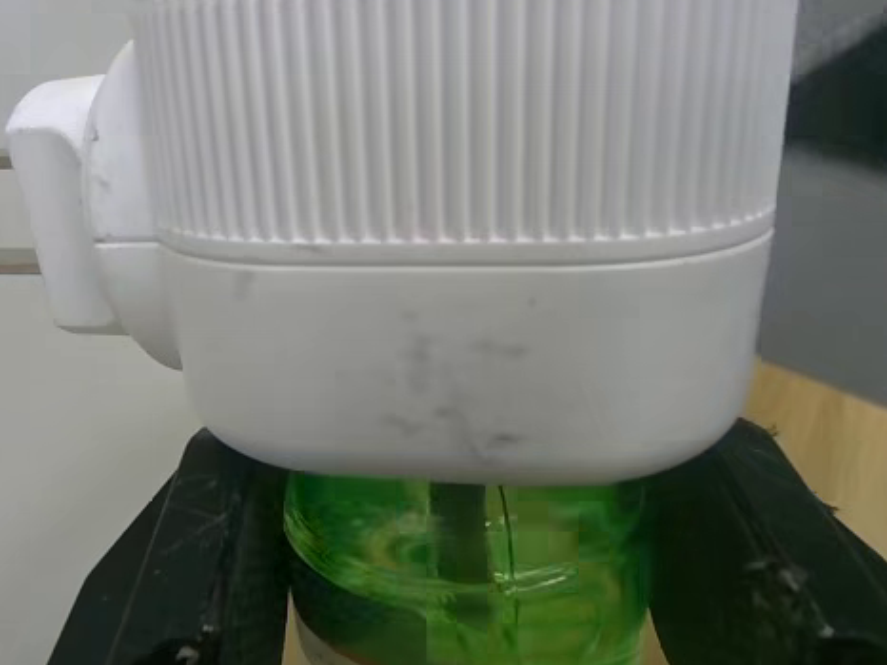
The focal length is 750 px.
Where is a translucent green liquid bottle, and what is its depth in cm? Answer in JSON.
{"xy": [474, 614], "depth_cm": 7.3}
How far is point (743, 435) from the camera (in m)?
0.077
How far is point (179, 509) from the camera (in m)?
0.072
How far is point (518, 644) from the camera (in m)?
0.075
